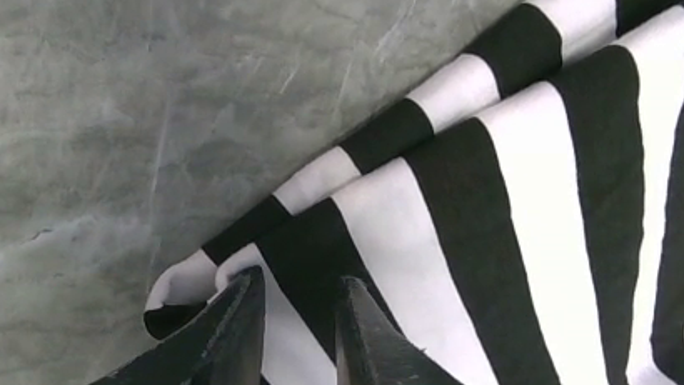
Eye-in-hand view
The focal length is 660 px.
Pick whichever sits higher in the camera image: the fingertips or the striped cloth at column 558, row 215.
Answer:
the striped cloth at column 558, row 215
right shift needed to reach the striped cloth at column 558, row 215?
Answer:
yep
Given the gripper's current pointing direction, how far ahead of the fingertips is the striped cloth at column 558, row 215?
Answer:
around 3.1 cm
